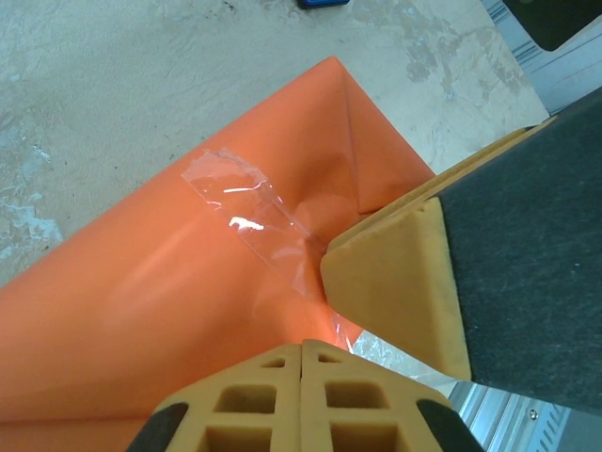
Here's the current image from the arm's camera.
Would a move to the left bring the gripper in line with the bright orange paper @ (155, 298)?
Yes.
